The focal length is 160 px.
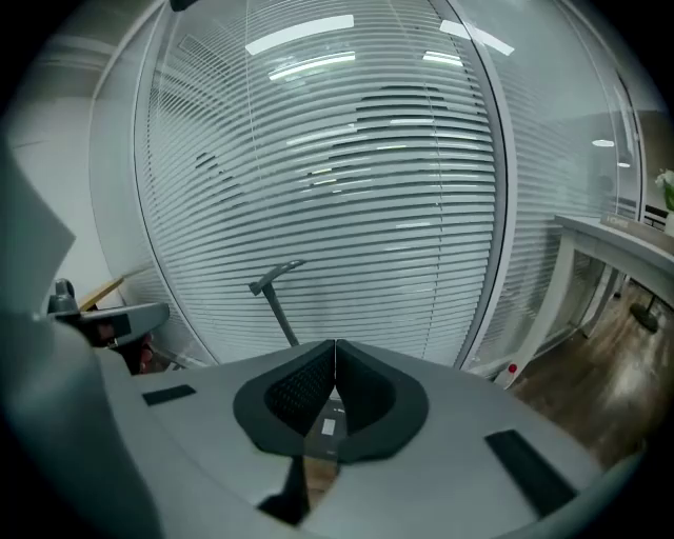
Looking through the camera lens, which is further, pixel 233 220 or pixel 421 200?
pixel 233 220

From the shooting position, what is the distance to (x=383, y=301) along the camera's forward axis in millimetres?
366

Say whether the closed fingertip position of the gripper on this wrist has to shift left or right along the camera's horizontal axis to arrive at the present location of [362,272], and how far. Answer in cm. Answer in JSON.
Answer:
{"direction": "right", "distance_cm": 6.0}

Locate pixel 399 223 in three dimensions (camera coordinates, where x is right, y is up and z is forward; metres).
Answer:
(0.120, 0.083, 0.295)

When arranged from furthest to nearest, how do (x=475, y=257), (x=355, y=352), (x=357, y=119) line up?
(x=475, y=257), (x=357, y=119), (x=355, y=352)

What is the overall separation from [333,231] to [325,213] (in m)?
0.038

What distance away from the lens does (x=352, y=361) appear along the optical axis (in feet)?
0.273

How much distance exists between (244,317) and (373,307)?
380 millimetres

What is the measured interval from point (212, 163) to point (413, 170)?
0.434m

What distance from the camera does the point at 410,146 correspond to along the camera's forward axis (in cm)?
23.7

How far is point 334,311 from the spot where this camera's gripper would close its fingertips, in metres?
0.289

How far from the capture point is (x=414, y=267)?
0.328 metres

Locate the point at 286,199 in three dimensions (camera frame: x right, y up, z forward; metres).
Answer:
(-0.103, 0.133, 0.297)

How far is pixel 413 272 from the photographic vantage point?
33.2 centimetres

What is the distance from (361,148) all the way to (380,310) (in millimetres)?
349

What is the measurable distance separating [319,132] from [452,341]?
2.096 feet

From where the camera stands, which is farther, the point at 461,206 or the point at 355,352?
the point at 461,206

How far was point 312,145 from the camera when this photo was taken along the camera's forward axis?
0.832 ft

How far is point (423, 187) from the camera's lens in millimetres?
264

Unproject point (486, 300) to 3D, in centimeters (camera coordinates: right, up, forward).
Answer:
(38.5, -9.1, 32.4)

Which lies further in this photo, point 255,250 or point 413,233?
point 255,250

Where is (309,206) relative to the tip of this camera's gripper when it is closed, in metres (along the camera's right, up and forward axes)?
(-0.050, 0.169, 0.193)

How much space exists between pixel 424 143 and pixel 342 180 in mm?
172

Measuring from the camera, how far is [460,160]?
0.233m

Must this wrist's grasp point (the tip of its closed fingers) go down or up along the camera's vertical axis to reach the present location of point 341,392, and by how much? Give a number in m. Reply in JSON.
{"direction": "down", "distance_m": 0.034}

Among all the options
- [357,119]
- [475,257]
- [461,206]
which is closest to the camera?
[357,119]

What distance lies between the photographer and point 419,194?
10.64 inches
